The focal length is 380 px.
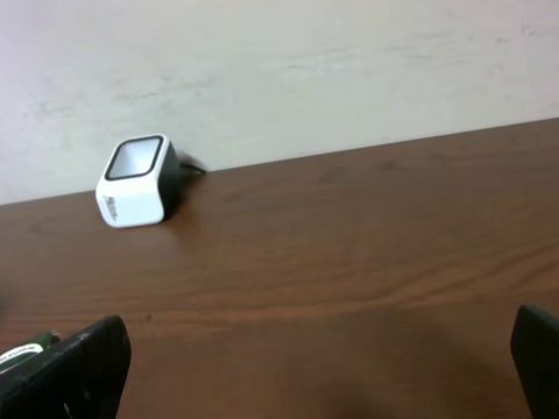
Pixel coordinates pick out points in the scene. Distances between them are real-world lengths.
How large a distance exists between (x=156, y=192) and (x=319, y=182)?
0.698ft

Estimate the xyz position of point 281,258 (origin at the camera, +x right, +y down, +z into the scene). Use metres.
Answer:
(0.003, 0.051, 0.395)

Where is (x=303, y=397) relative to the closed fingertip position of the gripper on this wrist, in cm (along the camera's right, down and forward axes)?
(0.9, 9.5, 16.4)

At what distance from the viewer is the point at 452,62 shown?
20.36 inches

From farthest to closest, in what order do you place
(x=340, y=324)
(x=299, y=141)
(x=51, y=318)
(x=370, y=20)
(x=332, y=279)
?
(x=299, y=141) > (x=370, y=20) > (x=51, y=318) > (x=332, y=279) > (x=340, y=324)

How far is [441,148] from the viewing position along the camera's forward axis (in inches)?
21.02

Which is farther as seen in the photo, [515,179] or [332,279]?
[515,179]

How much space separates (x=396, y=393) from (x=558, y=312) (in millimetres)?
140

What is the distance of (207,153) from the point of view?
0.620m

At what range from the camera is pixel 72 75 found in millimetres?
574

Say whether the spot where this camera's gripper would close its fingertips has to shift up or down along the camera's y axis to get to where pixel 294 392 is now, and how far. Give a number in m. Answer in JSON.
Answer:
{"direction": "down", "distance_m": 0.093}

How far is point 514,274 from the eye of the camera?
0.305m

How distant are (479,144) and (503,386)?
1.257 feet

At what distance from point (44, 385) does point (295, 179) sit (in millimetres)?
483

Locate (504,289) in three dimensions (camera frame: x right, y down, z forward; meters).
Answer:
(0.185, 0.065, 0.294)

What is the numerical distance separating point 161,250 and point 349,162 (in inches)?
11.31

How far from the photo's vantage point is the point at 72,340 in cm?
8.2

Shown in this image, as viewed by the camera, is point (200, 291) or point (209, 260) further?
point (209, 260)

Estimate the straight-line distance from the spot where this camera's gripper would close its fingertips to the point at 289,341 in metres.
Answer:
0.218

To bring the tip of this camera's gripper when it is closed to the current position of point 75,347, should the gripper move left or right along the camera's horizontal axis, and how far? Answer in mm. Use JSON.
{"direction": "left", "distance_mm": 49}

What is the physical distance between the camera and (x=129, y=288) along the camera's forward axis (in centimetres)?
41.0

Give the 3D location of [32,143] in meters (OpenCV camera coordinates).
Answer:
(-0.395, -0.106, 0.637)

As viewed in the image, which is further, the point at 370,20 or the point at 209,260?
the point at 370,20

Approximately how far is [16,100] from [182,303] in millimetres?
458

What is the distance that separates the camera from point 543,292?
28.2 centimetres

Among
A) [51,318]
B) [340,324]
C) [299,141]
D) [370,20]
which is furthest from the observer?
[299,141]

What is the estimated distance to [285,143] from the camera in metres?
0.600
